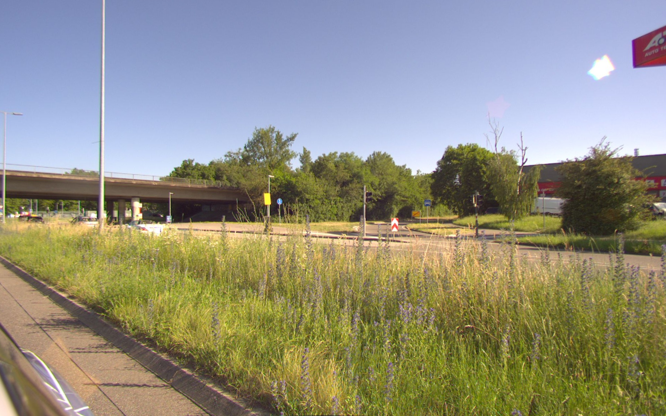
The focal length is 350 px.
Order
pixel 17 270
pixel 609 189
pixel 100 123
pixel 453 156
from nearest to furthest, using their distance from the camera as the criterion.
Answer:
pixel 17 270 < pixel 100 123 < pixel 609 189 < pixel 453 156

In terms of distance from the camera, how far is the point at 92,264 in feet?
23.4

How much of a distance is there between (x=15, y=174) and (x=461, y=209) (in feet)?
211

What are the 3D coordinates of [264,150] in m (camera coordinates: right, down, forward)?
(-11.46, -9.85, 62.13)

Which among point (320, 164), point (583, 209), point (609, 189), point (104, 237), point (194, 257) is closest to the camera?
point (194, 257)

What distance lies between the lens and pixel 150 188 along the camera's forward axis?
175 ft

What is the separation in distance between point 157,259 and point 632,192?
27.3m

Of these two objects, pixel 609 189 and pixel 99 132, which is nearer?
pixel 99 132

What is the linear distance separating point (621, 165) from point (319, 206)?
4284 cm

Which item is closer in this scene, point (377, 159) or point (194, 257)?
point (194, 257)

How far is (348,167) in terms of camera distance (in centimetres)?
7116

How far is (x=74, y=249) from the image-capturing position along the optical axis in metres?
9.93

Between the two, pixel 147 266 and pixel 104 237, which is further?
pixel 104 237

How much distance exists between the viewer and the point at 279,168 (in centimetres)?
6343

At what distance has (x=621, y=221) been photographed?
22323mm

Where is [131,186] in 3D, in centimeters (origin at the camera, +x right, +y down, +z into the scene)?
(-2893, -291, 5106)

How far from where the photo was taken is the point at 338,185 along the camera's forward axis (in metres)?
66.8

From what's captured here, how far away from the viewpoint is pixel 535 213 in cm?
3857

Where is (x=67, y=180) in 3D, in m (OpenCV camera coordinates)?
(-33.79, -3.39, 44.89)

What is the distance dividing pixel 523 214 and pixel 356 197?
3335cm

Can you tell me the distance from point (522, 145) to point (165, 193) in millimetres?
50670

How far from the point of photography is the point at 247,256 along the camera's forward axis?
6051 millimetres

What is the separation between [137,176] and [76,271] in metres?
49.9
